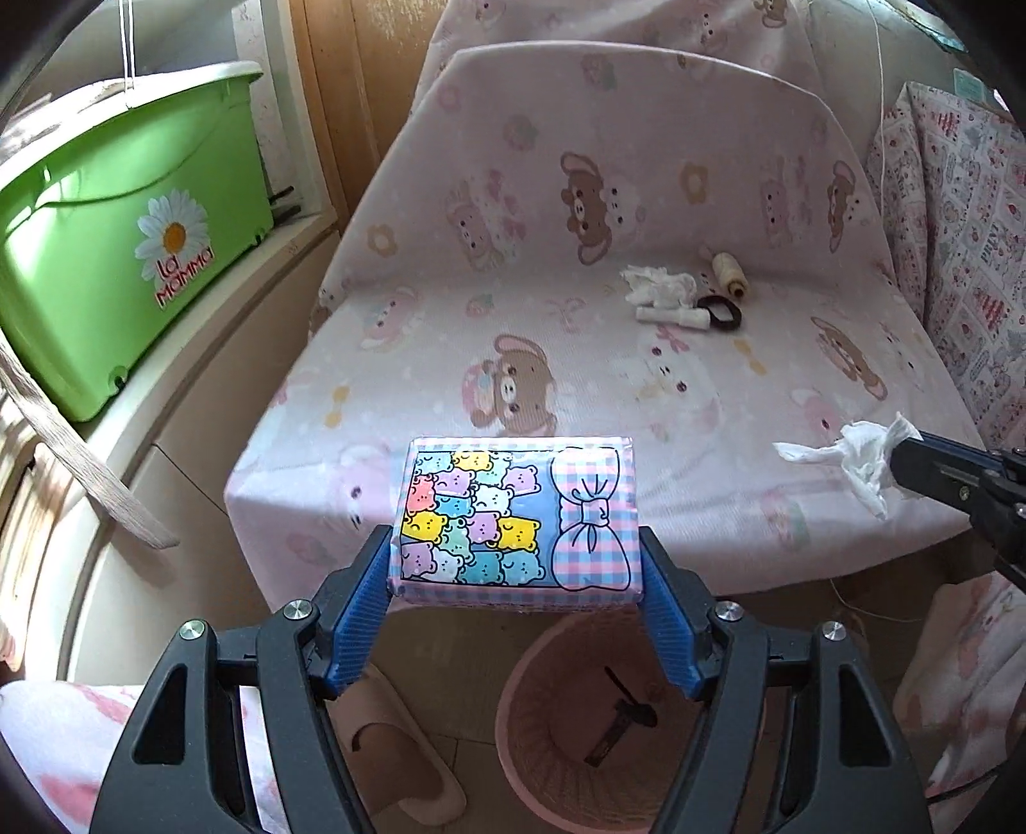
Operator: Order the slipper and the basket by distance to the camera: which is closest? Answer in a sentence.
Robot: When the slipper and the basket are compared by distance to the camera, the closer is the slipper.
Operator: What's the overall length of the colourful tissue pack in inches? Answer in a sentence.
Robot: Physically, the colourful tissue pack is about 2.7 inches in length.
